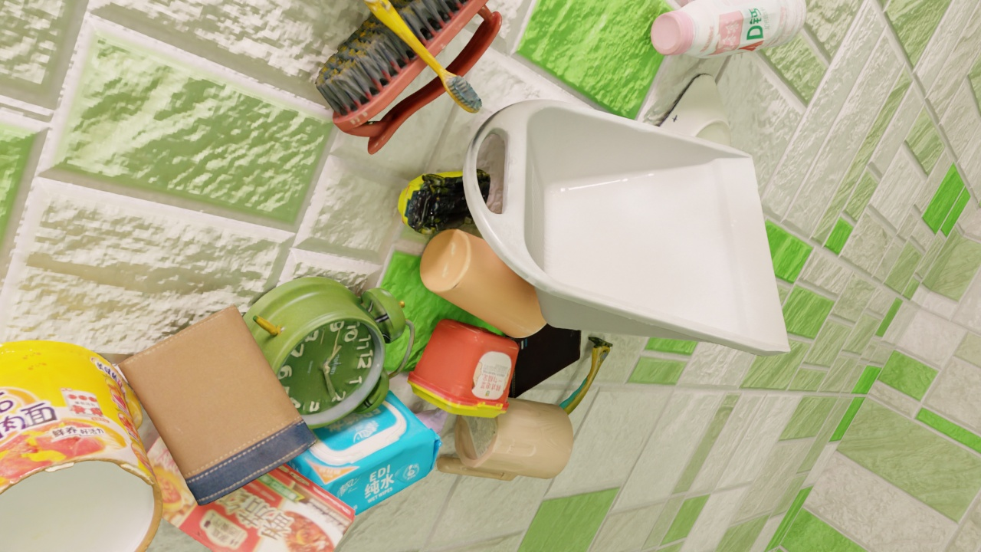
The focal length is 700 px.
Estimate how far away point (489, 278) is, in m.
0.61
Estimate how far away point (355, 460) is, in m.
0.58
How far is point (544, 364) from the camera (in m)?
0.80
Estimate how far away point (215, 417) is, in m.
0.47
